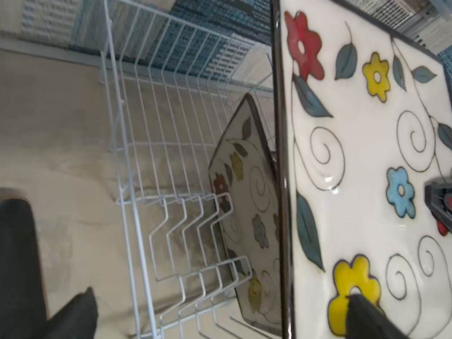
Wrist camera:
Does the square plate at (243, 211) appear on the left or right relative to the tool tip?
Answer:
That's right.
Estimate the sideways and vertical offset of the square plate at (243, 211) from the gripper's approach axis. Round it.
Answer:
Go 3 centimetres to the right and 14 centimetres down.
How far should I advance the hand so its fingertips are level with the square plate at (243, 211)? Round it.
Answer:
The square plate at (243, 211) is 23 centimetres ahead.
